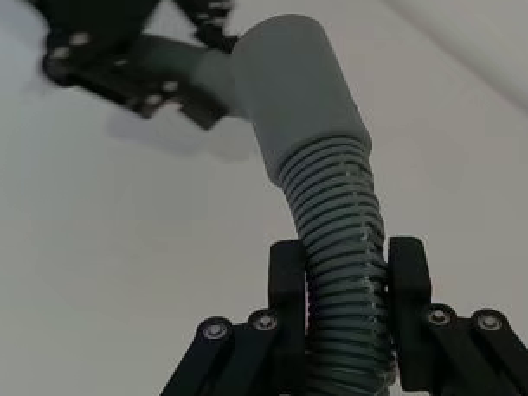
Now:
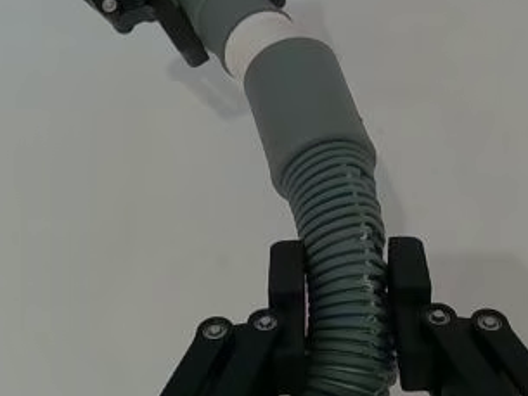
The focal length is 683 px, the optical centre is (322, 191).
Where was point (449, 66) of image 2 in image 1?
hidden
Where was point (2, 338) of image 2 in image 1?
out of view
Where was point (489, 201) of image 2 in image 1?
hidden
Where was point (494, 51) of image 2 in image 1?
hidden
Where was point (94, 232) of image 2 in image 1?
out of view
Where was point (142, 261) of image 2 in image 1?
out of view
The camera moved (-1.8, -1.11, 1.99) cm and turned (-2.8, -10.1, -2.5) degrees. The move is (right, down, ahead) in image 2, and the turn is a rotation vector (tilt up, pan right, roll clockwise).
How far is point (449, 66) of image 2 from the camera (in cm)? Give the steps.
Same point in image 1: hidden, so can't triangulate
Depth by eye ≈ 40.9 cm
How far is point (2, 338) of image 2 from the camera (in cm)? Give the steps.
Same point in image 1: out of view, so can't triangulate
Depth by eye ≈ 30.5 cm
